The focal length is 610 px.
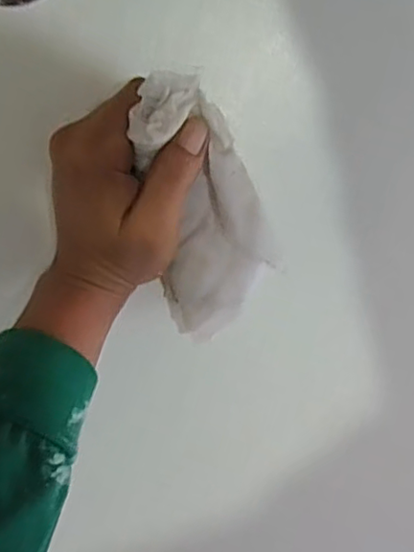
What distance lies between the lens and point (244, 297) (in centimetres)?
36.3

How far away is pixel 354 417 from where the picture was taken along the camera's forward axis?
0.496 m

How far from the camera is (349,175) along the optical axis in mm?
431

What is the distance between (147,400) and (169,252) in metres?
0.181

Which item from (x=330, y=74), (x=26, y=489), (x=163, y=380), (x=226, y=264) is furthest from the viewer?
(x=163, y=380)

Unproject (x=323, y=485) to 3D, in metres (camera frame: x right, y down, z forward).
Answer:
(0.103, 0.184, 0.514)

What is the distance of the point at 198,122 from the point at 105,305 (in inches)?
4.63

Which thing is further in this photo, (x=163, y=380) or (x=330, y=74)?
(x=163, y=380)

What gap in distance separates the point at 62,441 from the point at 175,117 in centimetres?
18.0

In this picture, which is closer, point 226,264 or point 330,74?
point 226,264

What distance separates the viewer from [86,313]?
1.170ft

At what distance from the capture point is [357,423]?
497 millimetres

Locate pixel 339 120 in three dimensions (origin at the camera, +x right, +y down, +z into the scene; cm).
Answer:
(9.2, -10.5, 41.7)

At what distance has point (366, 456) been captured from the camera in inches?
19.81

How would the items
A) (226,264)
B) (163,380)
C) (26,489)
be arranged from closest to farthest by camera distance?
(26,489)
(226,264)
(163,380)

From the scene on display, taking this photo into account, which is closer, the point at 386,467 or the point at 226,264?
the point at 226,264

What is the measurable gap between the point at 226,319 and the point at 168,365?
0.385ft

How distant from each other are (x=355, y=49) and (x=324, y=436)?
302 mm

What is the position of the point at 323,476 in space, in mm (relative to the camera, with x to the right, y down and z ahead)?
(102, 176, 511)

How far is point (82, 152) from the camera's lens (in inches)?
12.83

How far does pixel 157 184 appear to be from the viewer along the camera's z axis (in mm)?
323

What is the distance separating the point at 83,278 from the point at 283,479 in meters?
0.276

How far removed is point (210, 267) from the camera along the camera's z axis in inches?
14.13
